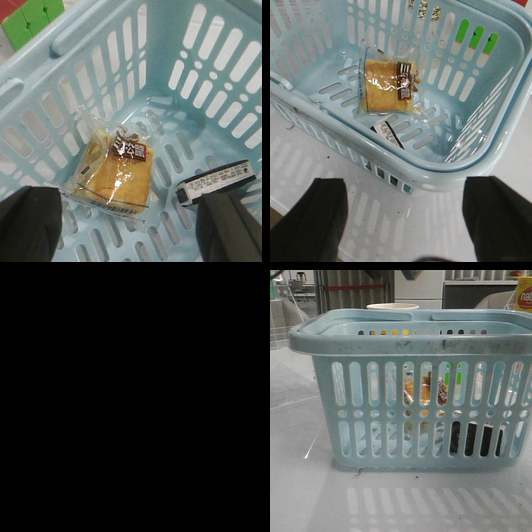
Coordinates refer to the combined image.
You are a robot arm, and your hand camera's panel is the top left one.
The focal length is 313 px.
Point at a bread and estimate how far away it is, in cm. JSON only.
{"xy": [115, 176], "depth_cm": 30.8}
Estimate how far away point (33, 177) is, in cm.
31.0
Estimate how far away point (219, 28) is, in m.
0.275
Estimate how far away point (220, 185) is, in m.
0.317
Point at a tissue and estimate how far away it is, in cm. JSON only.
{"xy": [216, 184], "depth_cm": 31.7}
